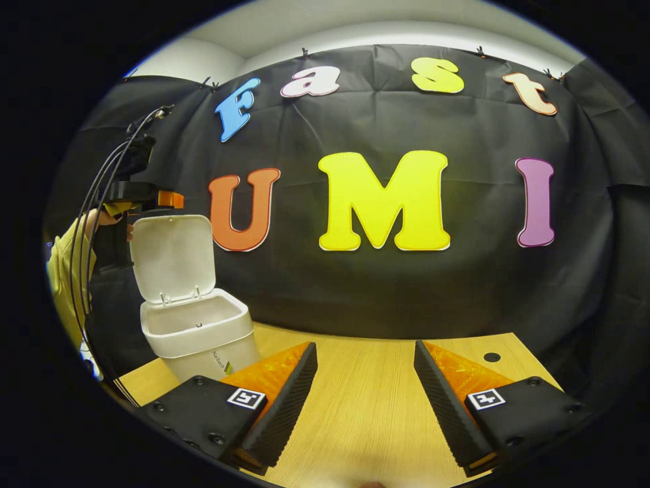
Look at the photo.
Which one is more in the foreground, the white desktop bin at pixel (200, 335) or pixel (495, 142)?

white desktop bin at pixel (200, 335)

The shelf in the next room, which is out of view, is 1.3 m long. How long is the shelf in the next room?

1.3 m

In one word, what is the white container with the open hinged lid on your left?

Bin

Find the real distance, not the image one, between the bare wooden table at pixel (365, 413) and the white desktop bin at pixel (200, 335). In m, please. Just the number.

0.372

Please tell me whether the bare wooden table at pixel (365, 413) or pixel (482, 259) is farther from the camera.

pixel (482, 259)

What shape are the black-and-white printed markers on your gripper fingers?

Square

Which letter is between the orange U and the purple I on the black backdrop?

The yellow letter M is between the orange U and the purple I.

Range to pixel (240, 146) (m)? Just the number.

0.707

